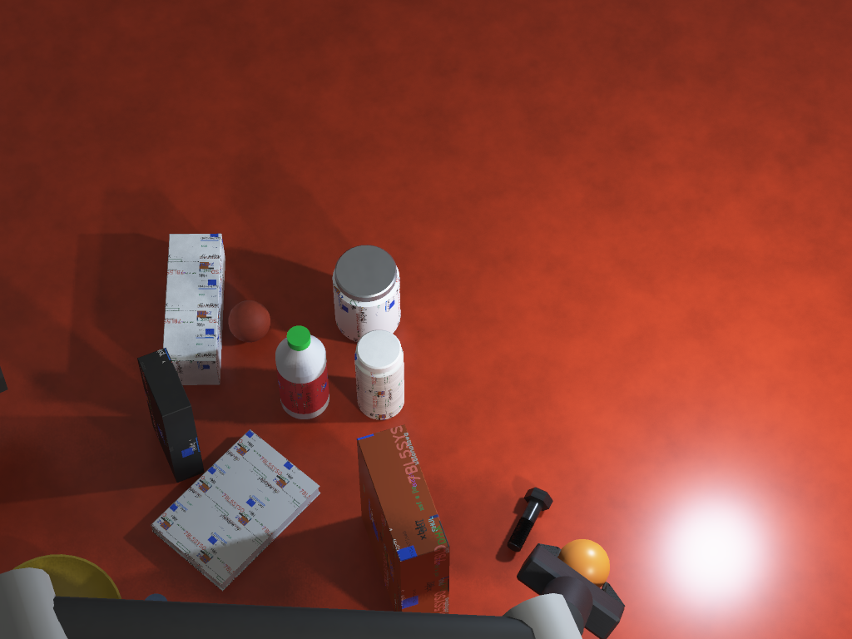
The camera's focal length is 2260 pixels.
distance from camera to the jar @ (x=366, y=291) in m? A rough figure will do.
3.0
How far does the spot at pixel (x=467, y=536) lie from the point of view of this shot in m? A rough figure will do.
2.9
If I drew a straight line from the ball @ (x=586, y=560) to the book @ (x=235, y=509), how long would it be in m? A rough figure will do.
0.5
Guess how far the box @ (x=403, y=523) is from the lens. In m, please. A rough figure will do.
2.7
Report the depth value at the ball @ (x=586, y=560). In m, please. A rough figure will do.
2.7
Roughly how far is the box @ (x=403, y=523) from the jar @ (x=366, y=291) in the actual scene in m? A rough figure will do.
0.4
